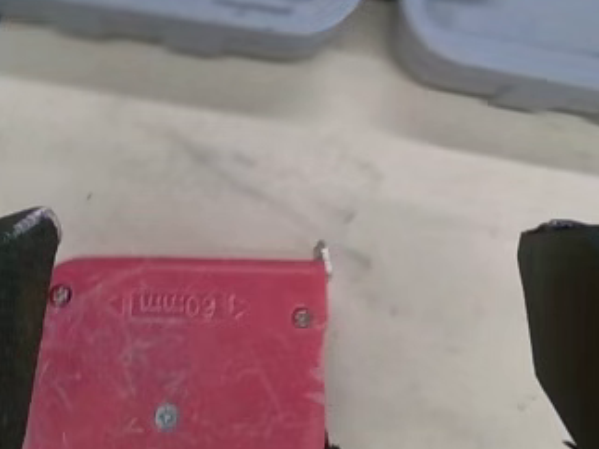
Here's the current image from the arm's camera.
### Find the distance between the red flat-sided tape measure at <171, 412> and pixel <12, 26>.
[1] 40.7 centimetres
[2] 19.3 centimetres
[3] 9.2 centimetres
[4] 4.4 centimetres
[3]

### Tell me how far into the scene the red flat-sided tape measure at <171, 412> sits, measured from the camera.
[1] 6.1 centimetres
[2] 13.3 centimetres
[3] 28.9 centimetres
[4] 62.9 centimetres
[2]

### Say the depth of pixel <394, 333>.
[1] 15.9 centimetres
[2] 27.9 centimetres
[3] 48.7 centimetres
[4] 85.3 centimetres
[1]

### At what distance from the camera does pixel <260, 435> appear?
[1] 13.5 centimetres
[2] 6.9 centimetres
[1]

